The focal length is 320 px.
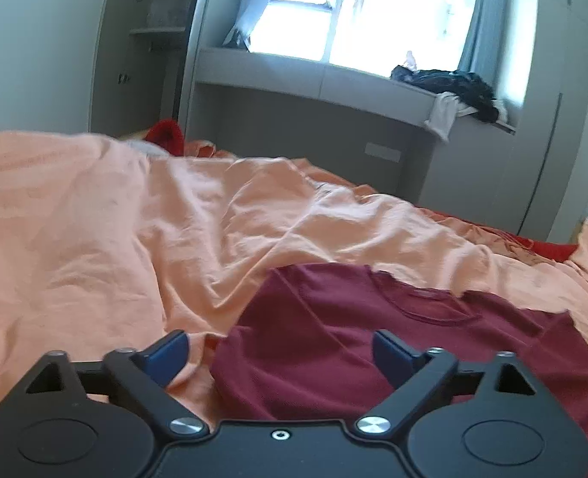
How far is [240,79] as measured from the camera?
1559 millimetres

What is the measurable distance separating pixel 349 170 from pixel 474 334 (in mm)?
1985

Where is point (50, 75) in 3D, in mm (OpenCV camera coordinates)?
(-1153, -815, 1058)

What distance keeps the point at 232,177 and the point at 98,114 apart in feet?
4.92

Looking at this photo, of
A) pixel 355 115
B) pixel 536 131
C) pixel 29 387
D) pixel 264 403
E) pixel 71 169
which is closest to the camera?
pixel 29 387

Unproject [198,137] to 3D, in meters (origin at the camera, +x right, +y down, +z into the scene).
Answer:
(-0.563, -0.611, 1.799)

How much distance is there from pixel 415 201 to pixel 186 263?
163.1 centimetres

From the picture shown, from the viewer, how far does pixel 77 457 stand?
42mm

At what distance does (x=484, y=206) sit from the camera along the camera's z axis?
166.2 centimetres

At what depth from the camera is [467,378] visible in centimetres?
8.4

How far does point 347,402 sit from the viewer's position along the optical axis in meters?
0.22

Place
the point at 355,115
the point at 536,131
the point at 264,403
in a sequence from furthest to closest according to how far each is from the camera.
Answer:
1. the point at 355,115
2. the point at 536,131
3. the point at 264,403

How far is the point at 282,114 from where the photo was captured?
206.6cm

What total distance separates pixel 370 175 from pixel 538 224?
1231mm

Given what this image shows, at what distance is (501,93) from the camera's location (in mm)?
1618

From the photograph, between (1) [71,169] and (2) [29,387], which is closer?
(2) [29,387]

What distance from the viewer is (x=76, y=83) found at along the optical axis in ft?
4.12

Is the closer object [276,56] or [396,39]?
[276,56]

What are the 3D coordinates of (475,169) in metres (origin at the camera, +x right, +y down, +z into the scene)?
(1.024, -0.404, 1.581)

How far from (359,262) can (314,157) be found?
1.84m

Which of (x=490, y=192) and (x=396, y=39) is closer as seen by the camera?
(x=490, y=192)

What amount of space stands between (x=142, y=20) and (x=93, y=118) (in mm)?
718

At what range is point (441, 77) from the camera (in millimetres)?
1453
